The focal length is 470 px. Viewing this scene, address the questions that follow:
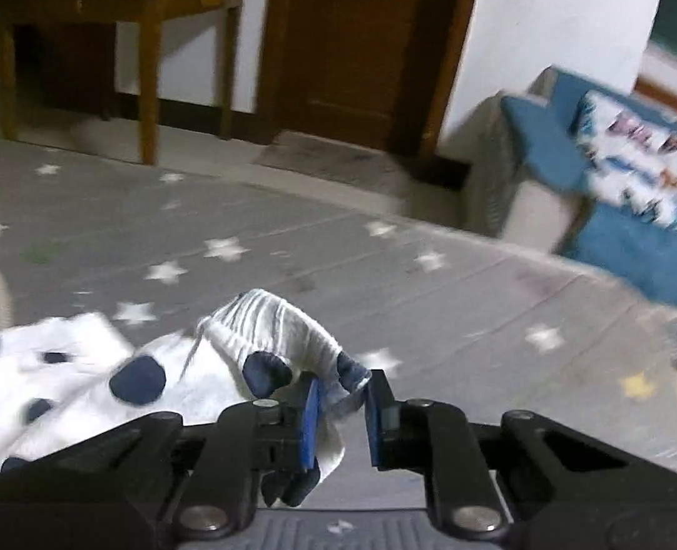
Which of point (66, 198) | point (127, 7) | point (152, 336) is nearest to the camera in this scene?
point (152, 336)

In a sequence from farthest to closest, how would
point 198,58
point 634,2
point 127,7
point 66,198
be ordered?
point 198,58
point 634,2
point 127,7
point 66,198

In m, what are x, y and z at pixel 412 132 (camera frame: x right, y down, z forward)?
(0.360, -0.689, 2.173)

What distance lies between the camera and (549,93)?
63.37 inches

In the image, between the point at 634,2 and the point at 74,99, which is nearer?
the point at 634,2

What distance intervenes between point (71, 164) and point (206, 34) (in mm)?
1787

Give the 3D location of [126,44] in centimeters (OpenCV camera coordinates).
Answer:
(-105.9, -114.4, 194.3)

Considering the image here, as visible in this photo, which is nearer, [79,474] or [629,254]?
[79,474]

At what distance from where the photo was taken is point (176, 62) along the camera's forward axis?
196.9 centimetres

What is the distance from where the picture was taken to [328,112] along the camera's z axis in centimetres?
219.2

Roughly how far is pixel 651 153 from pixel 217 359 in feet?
6.218

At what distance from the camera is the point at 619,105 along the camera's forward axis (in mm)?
1504

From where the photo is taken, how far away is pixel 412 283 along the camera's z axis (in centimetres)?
34.8

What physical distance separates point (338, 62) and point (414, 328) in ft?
6.638

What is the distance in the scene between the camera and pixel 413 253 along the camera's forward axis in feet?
1.250

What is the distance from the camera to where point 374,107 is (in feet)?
7.031

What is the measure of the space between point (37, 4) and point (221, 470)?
1765mm

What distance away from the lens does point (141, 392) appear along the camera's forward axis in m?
0.145

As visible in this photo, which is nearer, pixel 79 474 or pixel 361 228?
pixel 79 474

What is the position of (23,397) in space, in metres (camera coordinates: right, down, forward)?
(-0.168, 0.065, 0.201)

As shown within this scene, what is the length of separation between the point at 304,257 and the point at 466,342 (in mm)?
135

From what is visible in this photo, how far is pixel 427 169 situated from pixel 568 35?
2.902 ft

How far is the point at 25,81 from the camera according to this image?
2.452 metres
